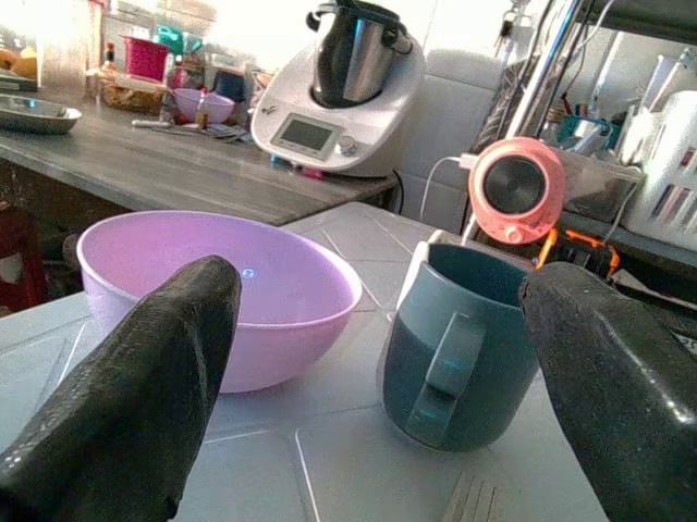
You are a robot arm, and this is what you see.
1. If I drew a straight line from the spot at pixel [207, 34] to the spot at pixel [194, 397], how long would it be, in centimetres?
That's roughly 135.0 centimetres.
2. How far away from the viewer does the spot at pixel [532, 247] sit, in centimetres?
68.0 centimetres from the camera.
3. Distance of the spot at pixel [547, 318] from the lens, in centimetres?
Roughly 8.8 centimetres from the viewpoint.
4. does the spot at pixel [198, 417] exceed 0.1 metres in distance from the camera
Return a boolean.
False
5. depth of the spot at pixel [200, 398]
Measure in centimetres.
I'd estimate 7.7 centimetres.
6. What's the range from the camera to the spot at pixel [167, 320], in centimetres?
6.8 centimetres.
